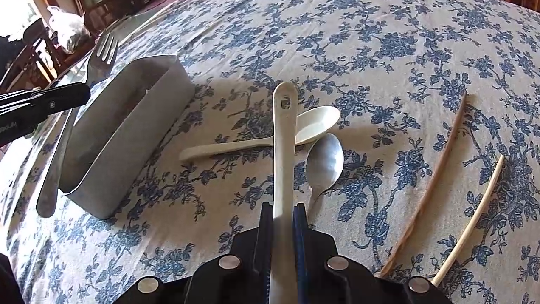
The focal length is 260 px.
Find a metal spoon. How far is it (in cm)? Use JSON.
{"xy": [325, 157], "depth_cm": 20.0}
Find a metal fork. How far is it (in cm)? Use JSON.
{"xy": [101, 63], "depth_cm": 18.1}
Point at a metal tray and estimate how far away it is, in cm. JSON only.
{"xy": [125, 124], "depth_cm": 22.4}
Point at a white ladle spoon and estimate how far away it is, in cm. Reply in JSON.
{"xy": [313, 122], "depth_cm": 21.6}
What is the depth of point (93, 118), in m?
0.286
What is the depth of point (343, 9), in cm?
37.7
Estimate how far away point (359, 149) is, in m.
0.207
